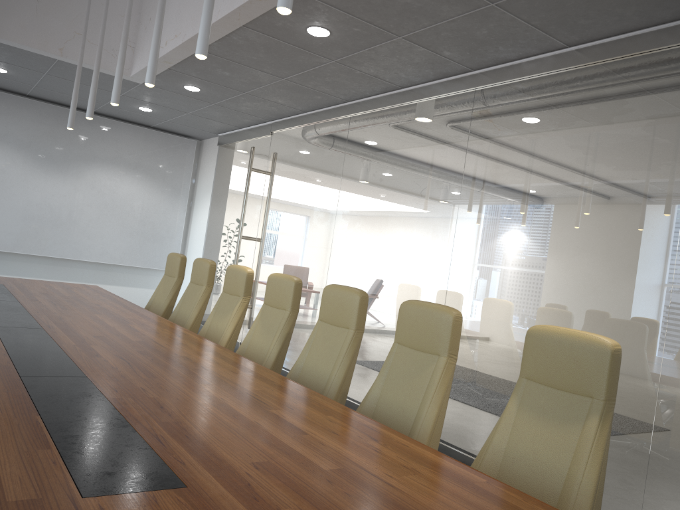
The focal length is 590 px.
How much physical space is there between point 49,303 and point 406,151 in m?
3.68

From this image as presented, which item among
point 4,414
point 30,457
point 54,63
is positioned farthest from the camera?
point 54,63

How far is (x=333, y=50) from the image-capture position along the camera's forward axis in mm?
5479

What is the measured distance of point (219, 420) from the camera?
2.21 m

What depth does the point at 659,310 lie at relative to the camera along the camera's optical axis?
3.89 m

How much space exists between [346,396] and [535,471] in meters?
1.36

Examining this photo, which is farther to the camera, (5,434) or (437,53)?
(437,53)

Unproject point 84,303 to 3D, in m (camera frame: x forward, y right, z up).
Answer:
(5.00, -2.17, -0.41)

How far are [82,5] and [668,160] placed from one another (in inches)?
257

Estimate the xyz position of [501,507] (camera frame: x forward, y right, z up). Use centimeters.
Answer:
(174, 48, -75)

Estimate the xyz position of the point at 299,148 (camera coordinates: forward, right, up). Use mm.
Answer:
(8054, -549, 1458)

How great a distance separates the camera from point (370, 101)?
22.3 feet

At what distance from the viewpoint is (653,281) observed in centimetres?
394

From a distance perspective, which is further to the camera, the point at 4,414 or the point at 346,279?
the point at 346,279

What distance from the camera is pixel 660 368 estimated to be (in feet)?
12.6

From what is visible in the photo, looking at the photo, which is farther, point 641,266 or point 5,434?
point 641,266

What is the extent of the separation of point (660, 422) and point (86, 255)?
29.5 ft

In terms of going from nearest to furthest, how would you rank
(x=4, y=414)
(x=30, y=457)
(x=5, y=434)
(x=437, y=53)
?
(x=30, y=457) → (x=5, y=434) → (x=4, y=414) → (x=437, y=53)

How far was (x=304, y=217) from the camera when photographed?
7.72 m

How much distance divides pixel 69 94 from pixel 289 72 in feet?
14.7

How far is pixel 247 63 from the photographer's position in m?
6.23

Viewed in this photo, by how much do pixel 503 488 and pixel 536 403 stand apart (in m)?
0.75

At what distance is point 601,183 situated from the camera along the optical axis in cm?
434
